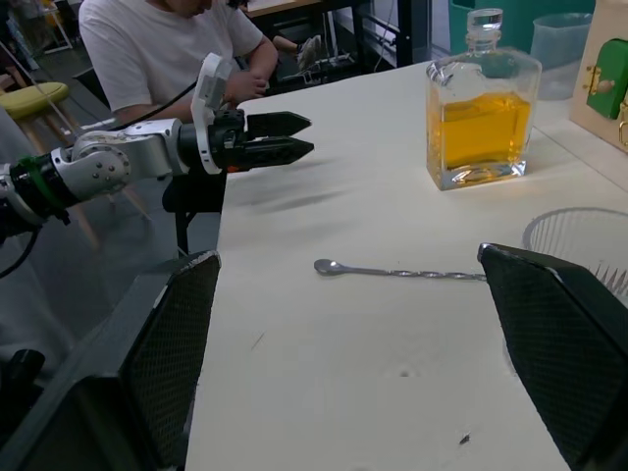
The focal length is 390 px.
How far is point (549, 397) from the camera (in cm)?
7.6
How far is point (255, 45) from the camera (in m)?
1.15
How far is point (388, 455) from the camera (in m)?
0.22
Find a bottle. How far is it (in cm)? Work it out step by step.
Position in the image: (483, 88)
Edges: (426, 99), (535, 99)
Size in pixels = 535 - 426 = 109 px
True size ≈ 9.7 cm
Depth = focal length · true size / size in pixels = 390 · 9.7 / 109 = 34.7 cm
